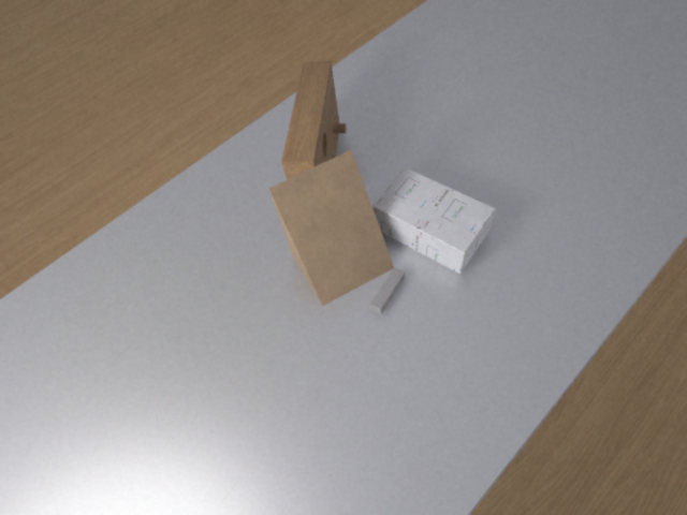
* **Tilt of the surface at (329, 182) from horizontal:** 57°
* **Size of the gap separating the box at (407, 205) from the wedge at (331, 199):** 1 cm
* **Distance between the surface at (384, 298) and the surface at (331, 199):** 14 cm
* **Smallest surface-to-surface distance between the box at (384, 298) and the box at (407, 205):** 4 cm
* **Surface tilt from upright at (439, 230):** 90°
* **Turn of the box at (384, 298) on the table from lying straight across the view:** 57°
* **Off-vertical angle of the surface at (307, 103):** 90°
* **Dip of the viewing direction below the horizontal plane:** 57°
